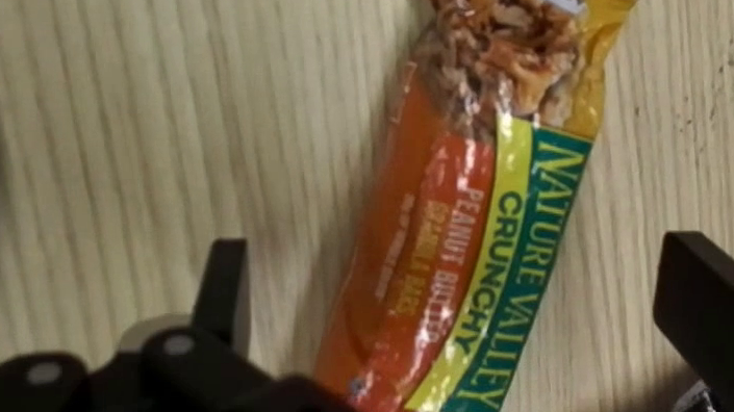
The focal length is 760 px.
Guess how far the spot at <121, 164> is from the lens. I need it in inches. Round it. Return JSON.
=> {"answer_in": 6}
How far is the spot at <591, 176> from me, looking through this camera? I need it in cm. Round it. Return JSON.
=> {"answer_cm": 20}
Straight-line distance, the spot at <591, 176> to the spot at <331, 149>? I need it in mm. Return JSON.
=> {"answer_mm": 68}
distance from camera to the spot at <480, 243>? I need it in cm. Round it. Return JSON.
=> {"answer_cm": 16}
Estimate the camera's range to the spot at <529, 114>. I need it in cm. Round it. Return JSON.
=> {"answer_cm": 16}
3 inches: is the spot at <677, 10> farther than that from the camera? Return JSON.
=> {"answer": true}
